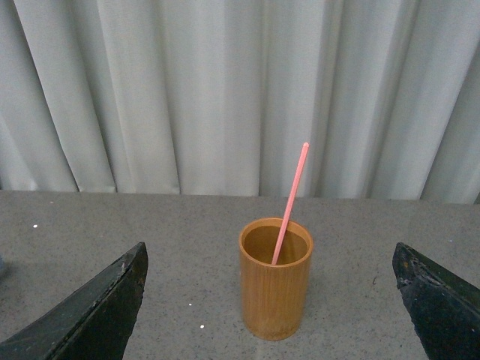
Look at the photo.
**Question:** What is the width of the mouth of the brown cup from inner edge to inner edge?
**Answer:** 7.3cm

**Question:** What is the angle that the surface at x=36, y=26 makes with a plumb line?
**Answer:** 0°

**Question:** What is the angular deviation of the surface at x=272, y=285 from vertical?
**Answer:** 1°

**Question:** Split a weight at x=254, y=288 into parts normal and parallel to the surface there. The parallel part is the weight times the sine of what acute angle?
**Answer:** 90°

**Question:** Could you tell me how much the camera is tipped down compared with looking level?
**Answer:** 30°

